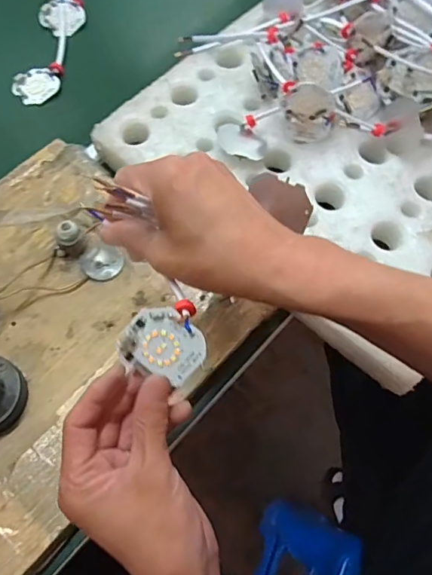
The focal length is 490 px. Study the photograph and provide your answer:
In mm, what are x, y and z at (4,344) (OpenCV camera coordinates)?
(-173, 46, 390)

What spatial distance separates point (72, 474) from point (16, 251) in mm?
227

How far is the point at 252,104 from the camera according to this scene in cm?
49.7

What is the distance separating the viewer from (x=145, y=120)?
1.586 feet

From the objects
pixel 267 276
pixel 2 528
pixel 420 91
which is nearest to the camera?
pixel 267 276

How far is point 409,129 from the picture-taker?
459mm

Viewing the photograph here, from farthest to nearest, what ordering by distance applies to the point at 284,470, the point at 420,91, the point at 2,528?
the point at 284,470, the point at 420,91, the point at 2,528

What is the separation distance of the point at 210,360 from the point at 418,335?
6.80 inches

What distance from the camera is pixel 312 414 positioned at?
1.108 meters

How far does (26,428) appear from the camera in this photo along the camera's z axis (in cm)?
36.6

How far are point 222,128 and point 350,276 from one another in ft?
0.885

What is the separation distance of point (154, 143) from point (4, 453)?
301mm

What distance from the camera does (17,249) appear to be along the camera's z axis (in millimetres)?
430

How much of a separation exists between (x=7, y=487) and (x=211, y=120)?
0.371 metres

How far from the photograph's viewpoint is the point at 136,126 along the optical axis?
479mm

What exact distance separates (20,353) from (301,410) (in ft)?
2.741

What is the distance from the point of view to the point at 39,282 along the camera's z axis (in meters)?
0.418

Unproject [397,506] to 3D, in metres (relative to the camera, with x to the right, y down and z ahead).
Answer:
(0.190, 0.229, 0.515)

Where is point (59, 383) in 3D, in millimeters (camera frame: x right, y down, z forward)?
(-126, 76, 384)

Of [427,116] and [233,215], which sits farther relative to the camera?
[427,116]

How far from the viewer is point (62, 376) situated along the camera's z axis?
38.6cm

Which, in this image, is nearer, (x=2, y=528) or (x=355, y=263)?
(x=355, y=263)

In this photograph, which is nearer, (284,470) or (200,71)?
(200,71)
